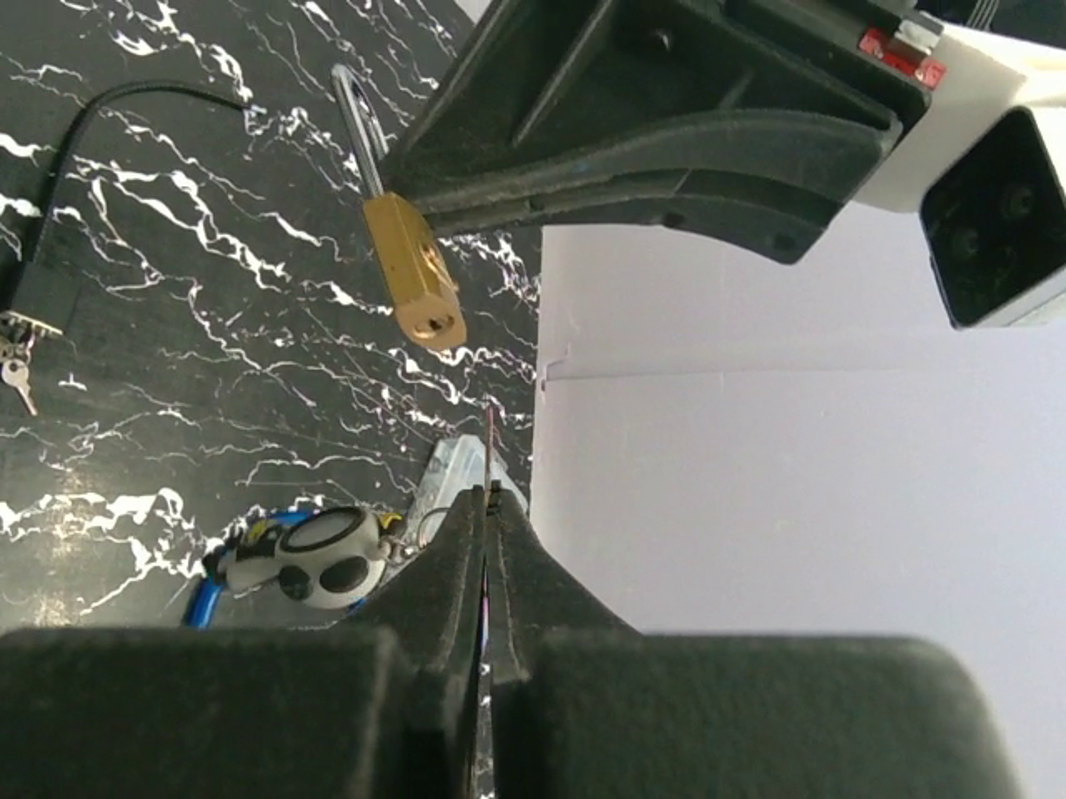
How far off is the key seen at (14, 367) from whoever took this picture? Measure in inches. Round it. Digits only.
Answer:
16
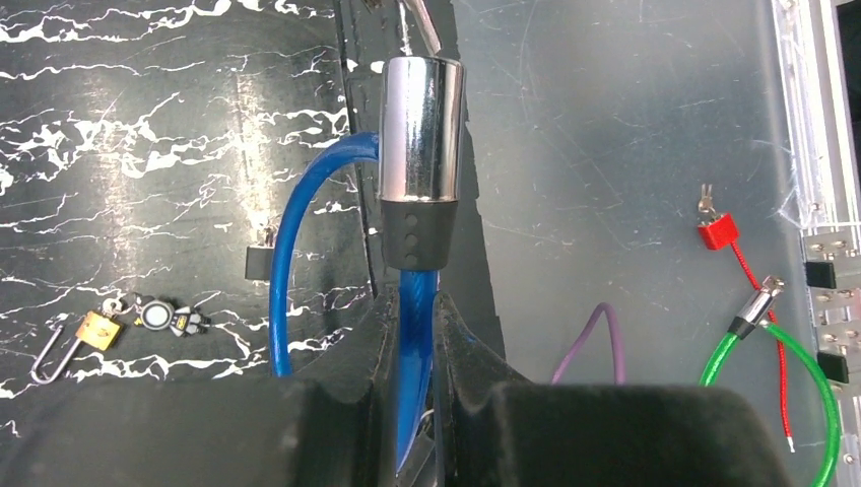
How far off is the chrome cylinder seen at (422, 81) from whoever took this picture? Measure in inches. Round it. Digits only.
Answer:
5
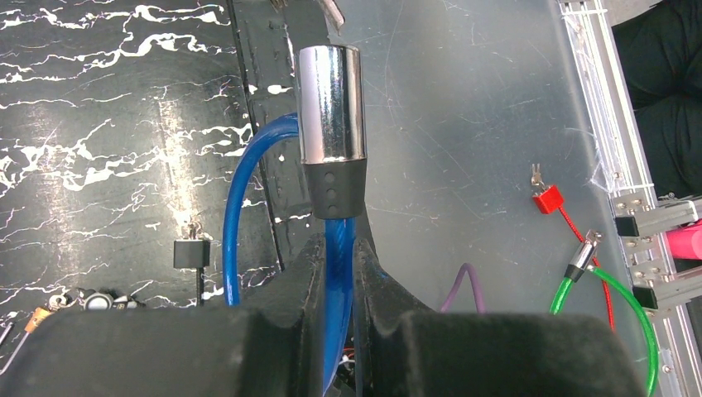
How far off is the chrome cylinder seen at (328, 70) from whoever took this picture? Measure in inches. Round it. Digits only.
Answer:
5
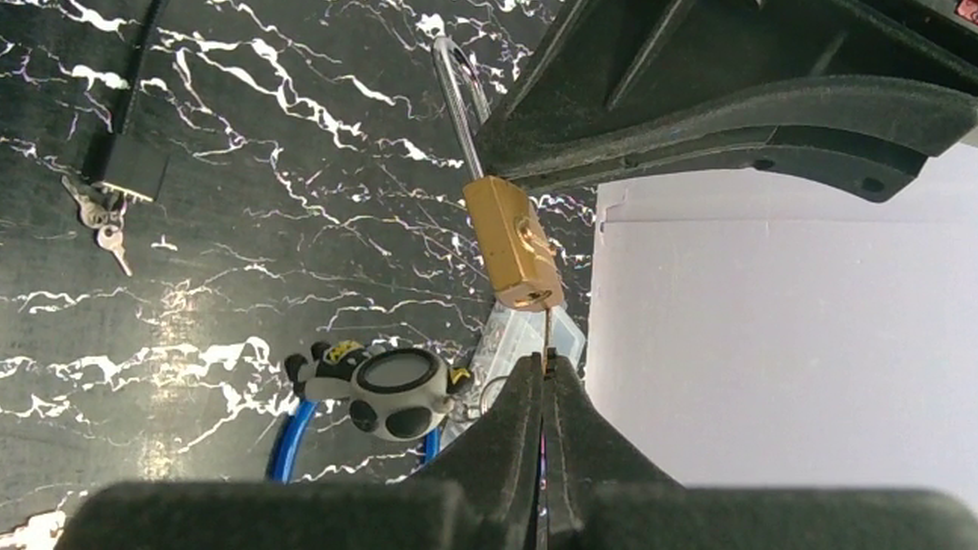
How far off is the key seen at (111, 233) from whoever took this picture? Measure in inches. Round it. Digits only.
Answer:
15
